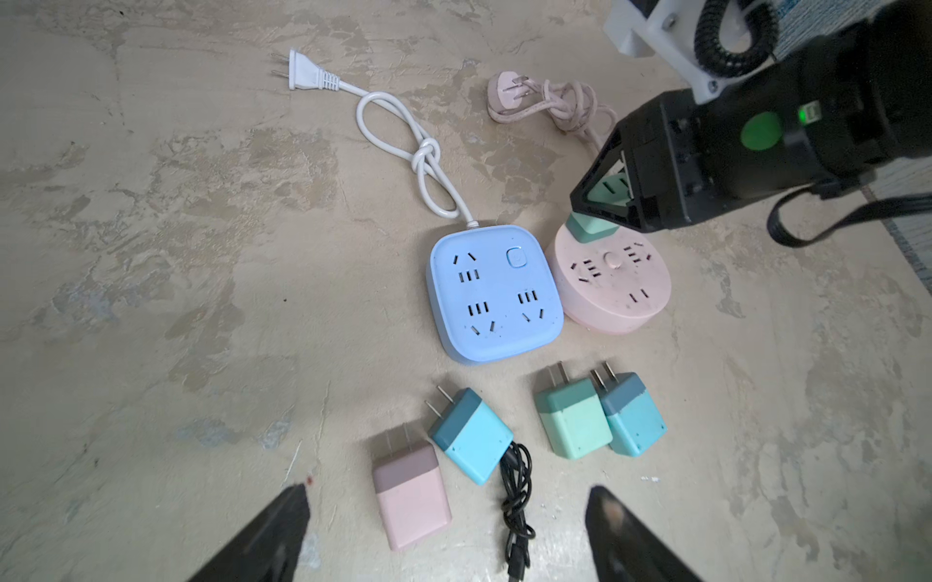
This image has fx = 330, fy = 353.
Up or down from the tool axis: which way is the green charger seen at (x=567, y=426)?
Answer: In the gripper's frame, pointing straight at the green charger seen at (x=567, y=426) requires the gripper to move down.
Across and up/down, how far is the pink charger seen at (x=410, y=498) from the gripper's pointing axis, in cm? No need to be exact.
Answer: To center the pink charger seen at (x=410, y=498) on the tool axis, the gripper moves 2 cm left and 11 cm down.
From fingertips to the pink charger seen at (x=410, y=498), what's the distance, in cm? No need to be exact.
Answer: The pink charger seen at (x=410, y=498) is 13 cm away.
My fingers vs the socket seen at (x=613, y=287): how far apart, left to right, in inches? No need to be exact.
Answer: Roughly 6 in right.
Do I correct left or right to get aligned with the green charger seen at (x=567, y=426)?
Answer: Right.
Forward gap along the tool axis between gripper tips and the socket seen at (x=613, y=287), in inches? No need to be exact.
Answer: Approximately 7 in.
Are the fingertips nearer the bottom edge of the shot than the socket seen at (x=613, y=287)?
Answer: Yes.
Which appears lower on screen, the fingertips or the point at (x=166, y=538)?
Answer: In the photo, the point at (x=166, y=538) appears lower than the fingertips.
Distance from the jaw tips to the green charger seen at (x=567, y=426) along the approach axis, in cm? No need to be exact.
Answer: Close to 10 cm.
